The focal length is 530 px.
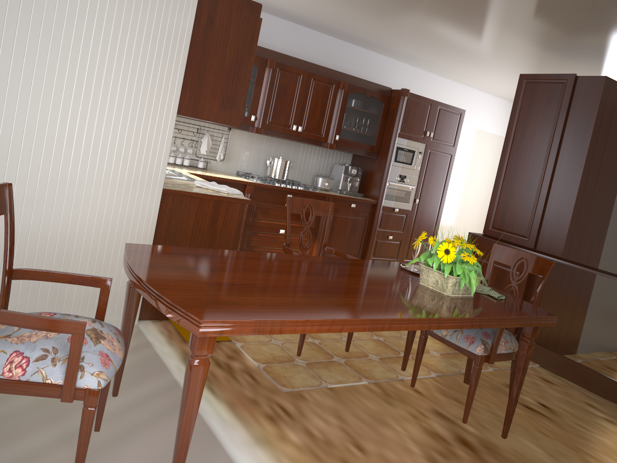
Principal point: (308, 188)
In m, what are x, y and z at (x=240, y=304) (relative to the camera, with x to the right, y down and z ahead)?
(-0.19, 0.32, 1.49)

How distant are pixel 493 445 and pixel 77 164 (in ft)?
7.91

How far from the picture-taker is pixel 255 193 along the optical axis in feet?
16.2

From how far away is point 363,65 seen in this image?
6.05 meters

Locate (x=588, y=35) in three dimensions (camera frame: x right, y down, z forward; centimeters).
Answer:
(206, -112, 392)

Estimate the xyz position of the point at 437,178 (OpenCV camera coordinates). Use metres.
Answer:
(1.50, -0.12, 6.19)

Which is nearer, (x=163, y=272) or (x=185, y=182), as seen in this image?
(x=163, y=272)

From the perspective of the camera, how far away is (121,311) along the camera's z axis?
3.01 meters

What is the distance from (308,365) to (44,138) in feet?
6.04

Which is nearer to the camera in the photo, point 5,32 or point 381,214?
point 5,32

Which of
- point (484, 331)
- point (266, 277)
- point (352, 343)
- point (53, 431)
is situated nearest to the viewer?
point (266, 277)

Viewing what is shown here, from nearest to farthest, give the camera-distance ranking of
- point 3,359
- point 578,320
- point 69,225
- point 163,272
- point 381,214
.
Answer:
1. point 3,359
2. point 163,272
3. point 69,225
4. point 578,320
5. point 381,214

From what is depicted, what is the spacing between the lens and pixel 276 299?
1600mm

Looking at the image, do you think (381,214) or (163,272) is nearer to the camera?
(163,272)

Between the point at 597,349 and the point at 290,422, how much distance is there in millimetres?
3405

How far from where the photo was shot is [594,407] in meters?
3.35

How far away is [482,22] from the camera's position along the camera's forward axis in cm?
413

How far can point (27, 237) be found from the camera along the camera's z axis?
7.70 ft

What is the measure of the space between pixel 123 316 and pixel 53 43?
47.2 inches

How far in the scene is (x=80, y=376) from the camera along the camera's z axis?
1.36m

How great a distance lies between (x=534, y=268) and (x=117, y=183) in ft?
6.96

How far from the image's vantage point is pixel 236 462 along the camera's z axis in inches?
80.2

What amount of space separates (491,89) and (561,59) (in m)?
2.18
